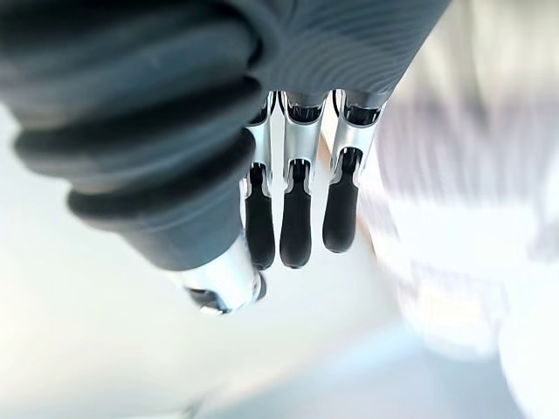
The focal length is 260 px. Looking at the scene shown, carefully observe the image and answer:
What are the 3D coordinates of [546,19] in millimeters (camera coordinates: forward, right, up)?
(171, 187, 137)

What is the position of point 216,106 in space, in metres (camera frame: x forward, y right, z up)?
(0.053, -0.011, 0.023)

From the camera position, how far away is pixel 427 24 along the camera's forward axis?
6.5cm

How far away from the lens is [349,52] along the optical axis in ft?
0.220

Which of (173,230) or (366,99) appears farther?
(366,99)

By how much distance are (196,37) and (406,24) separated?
50mm

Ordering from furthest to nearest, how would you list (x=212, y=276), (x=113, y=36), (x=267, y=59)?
1. (x=212, y=276)
2. (x=267, y=59)
3. (x=113, y=36)

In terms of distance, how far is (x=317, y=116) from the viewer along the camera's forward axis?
13.1 cm

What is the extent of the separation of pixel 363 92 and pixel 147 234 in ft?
0.279

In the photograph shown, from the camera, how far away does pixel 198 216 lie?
6.4cm

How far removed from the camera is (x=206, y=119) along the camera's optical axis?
0.173 feet

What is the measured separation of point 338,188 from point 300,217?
26mm

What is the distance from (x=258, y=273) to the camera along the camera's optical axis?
12.3 cm

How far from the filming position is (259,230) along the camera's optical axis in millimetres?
136

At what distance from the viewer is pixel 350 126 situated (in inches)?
4.68

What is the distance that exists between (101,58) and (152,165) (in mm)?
18

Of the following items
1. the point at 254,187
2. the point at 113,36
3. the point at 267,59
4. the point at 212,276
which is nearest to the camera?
the point at 113,36

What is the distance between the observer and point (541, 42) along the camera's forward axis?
0.181m

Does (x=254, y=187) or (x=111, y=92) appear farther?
(x=254, y=187)

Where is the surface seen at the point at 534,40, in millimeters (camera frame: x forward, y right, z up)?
(182, 188, 129)

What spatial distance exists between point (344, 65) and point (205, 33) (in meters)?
0.040

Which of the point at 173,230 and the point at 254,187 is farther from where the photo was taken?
the point at 254,187
